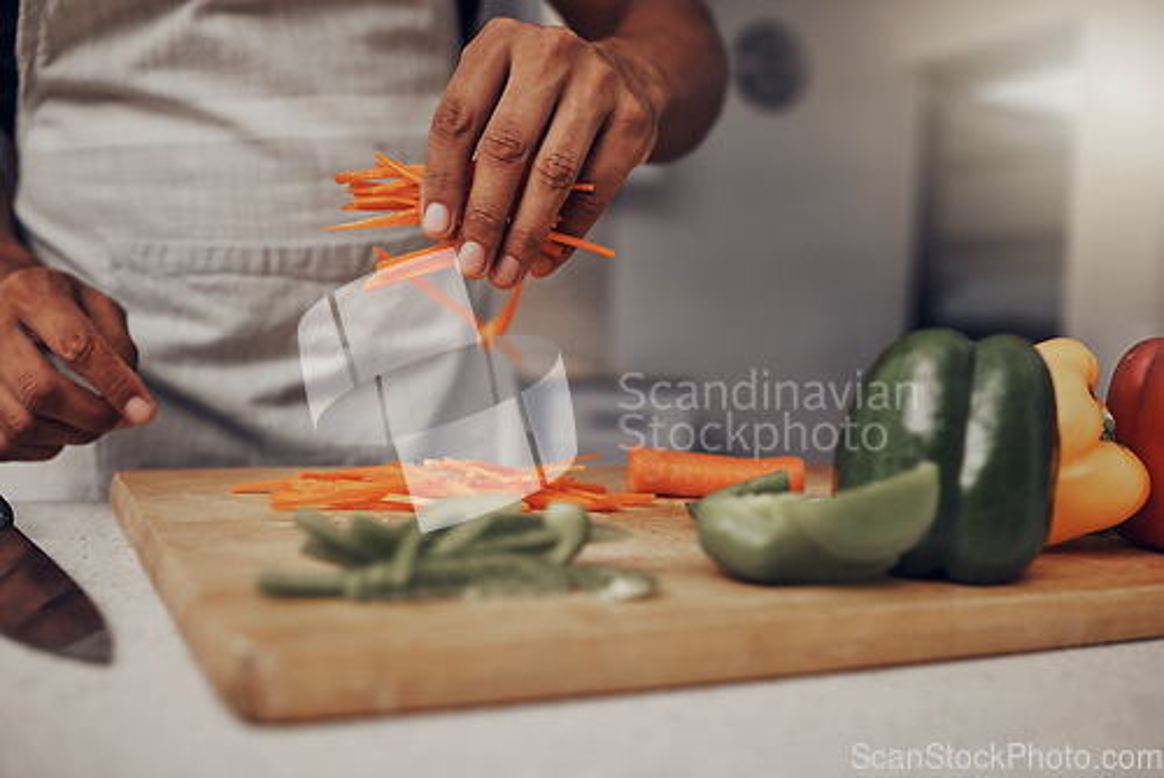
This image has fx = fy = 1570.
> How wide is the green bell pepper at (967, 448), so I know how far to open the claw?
Approx. 8.5 cm.
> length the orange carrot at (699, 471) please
Approx. 8.3 cm.
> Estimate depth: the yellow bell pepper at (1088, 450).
Approx. 64.7 cm.
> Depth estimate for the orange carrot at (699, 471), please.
Approx. 74.7 cm.
